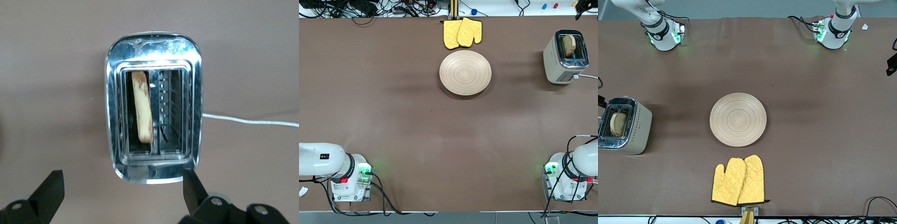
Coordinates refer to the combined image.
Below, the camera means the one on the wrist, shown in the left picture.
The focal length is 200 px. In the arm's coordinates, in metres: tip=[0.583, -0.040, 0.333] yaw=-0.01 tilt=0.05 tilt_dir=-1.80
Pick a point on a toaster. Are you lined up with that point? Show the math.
Toaster: at (151, 50)
Going straight down, the gripper lands at: (130, 116)
Gap right in the picture ≈ 0.034 m
Gap up in the picture ≈ 0.107 m
Picture right, in the arm's axes = (cos(yaw), sin(yaw)) = (cos(-0.01), sin(-0.01)) = (1.000, -0.010)
Picture up, in the arm's axes = (-sin(yaw), cos(yaw)) = (0.010, 1.000)
Move = gap right × picture right + gap up × picture up = 0.034 × (1.000, -0.010) + 0.107 × (0.010, 1.000) = (0.035, 0.107) m
New position = tip + move = (0.583, -0.040) + (0.035, 0.107) = (0.618, 0.067) m
Length of the move = √(0.035² + 0.107²) = 0.113 m
Lined up (within 0.02 m)? 0.113 ≥ 0.02, so no
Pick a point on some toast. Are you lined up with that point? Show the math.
Toast: at (142, 106)
Going straight down, the gripper lands at: (130, 116)
Gap right in the picture ≈ 0.020 m
Gap up in the picture ≈ 0.026 m
Picture right, in the arm's axes = (cos(yaw), sin(yaw)) = (cos(-0.01), sin(-0.01)) = (1.000, -0.010)
Picture up, in the arm's axes = (-sin(yaw), cos(yaw)) = (0.010, 1.000)
Move = gap right × picture right + gap up × picture up = 0.020 × (1.000, -0.010) + 0.026 × (0.010, 1.000) = (0.020, 0.026) m
New position = tip + move = (0.583, -0.040) + (0.020, 0.026) = (0.603, -0.014) m
Length of the move = √(0.020² + 0.026²) = 0.033 m
Lined up (within 0.02 m)? 0.033 ≥ 0.02, so no
